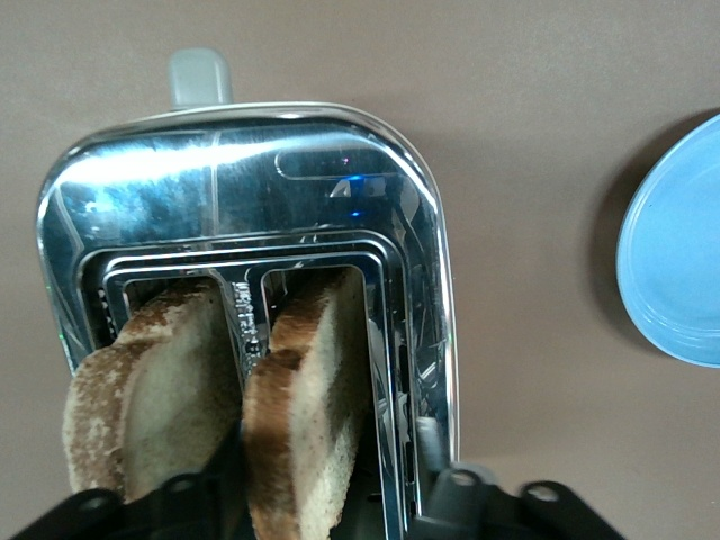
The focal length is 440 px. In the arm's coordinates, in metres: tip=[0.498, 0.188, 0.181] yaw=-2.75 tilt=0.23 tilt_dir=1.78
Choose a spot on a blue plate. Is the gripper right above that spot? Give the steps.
Blue plate: pixel (676, 270)
Where the gripper would land: (336, 439)
Gap right in the picture ≈ 0.242 m
Gap up in the picture ≈ 0.007 m
Picture right, in the arm's axes = (cos(yaw), sin(yaw)) = (cos(-2.75), sin(-2.75)) = (-0.924, -0.382)
Picture up, in the arm's axes = (-sin(yaw), cos(yaw)) = (0.382, -0.924)
Move = gap right × picture right + gap up × picture up = 0.242 × (-0.924, -0.382) + 0.007 × (0.382, -0.924) = (-0.221, -0.099) m
Target = tip + move = (0.498, 0.188) + (-0.221, -0.099) = (0.277, 0.089) m
Distance to move = √((-0.221)² + (-0.099)²) = 0.242 m
Lined up (within 0.02 m)? 0.242 ≥ 0.02, so no
